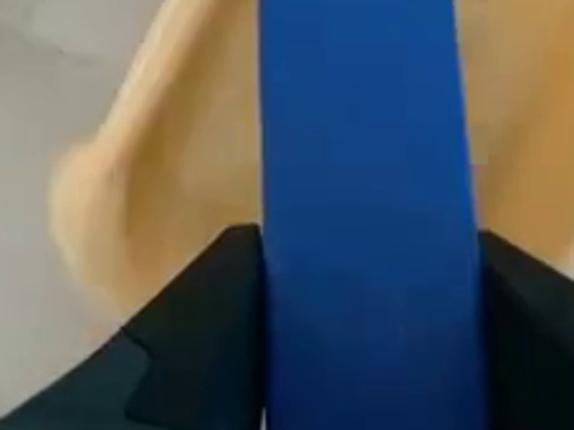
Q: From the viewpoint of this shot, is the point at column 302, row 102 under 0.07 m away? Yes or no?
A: No.
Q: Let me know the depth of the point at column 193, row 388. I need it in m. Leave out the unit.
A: 0.067
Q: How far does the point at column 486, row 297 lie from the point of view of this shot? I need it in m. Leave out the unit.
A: 0.090
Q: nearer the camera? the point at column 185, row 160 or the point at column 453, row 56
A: point at column 453, row 56
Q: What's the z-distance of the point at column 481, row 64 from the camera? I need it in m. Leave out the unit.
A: 0.224
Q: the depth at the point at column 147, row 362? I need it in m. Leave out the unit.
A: 0.070
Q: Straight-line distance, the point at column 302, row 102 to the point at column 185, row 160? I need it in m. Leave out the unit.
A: 0.127
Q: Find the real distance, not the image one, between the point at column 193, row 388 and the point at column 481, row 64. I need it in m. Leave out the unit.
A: 0.178
